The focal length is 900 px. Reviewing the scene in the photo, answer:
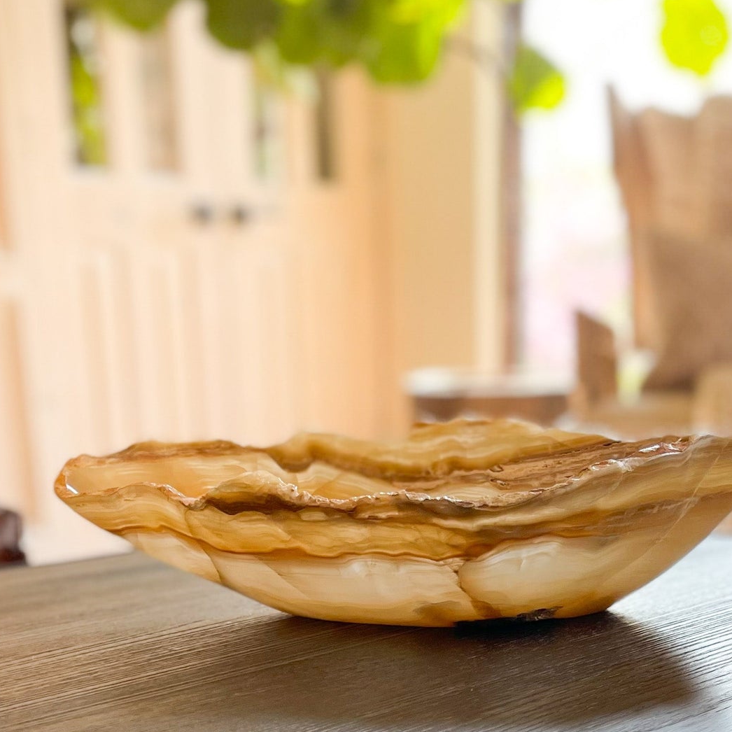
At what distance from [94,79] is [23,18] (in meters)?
0.27

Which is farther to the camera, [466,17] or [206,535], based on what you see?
[466,17]

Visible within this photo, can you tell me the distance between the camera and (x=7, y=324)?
6.47 ft

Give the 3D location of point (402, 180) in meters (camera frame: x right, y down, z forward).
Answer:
(0.13, -0.63, 3.07)

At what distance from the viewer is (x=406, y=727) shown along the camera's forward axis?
329 mm

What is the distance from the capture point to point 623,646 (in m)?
0.40

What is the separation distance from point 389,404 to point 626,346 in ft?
3.05

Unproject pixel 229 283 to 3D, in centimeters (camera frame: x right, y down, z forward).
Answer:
(-39, -24, 260)

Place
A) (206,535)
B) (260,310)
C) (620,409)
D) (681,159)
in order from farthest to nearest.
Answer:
(260,310) → (681,159) → (620,409) → (206,535)

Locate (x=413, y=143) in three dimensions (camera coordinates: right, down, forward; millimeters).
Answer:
(160, -740, 3025)

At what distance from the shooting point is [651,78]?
268 centimetres

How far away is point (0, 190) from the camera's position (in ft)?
6.37

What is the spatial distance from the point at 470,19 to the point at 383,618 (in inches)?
107

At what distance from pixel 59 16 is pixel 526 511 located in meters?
2.09

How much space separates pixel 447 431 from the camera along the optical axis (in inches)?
20.6

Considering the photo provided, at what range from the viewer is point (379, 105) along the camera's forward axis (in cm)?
310

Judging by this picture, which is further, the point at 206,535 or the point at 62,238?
the point at 62,238

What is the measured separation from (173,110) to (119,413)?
830mm

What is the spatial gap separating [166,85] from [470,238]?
3.40ft

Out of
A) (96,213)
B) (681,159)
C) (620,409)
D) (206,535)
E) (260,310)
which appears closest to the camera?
(206,535)

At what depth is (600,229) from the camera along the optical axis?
2953 mm

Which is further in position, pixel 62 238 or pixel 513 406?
pixel 62 238

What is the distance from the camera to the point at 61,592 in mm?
555
